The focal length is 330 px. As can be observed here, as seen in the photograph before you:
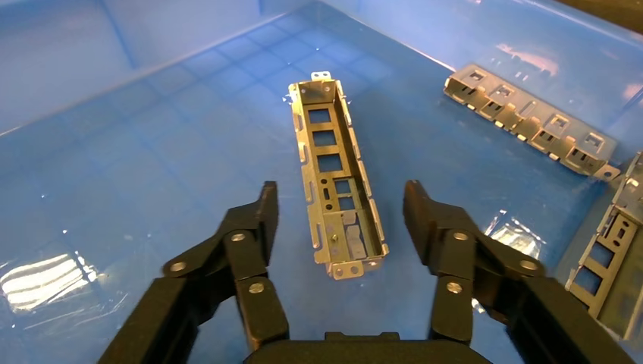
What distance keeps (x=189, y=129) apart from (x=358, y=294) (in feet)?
0.537

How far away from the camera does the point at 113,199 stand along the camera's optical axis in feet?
0.670

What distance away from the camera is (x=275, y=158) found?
0.226 m

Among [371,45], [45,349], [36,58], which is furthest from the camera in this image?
[371,45]

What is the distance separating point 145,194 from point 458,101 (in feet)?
0.768

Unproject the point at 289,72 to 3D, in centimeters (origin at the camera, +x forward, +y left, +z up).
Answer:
(27.5, 2.8, 9.5)

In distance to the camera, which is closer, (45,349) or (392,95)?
(45,349)

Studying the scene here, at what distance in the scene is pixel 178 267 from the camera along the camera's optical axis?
0.348 feet

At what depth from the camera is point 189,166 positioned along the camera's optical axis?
220mm

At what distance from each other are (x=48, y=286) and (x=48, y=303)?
0.010 m

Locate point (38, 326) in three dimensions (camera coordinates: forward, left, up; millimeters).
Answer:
(162, 141, -70)

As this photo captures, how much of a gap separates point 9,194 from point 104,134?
0.064 metres

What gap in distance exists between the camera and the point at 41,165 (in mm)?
216

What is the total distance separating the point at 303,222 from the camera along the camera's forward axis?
19.9cm

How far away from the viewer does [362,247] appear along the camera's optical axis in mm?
182

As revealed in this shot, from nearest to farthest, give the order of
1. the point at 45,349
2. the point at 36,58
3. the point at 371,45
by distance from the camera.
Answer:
the point at 45,349 < the point at 36,58 < the point at 371,45

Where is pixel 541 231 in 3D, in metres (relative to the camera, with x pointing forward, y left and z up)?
(0.201, -0.135, -0.028)

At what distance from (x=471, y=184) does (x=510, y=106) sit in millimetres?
73

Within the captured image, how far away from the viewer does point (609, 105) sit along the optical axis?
221 mm

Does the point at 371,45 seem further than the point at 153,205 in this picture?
Yes

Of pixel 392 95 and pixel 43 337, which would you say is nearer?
pixel 43 337

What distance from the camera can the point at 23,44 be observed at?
0.208 meters

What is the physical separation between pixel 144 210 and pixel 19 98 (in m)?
0.126
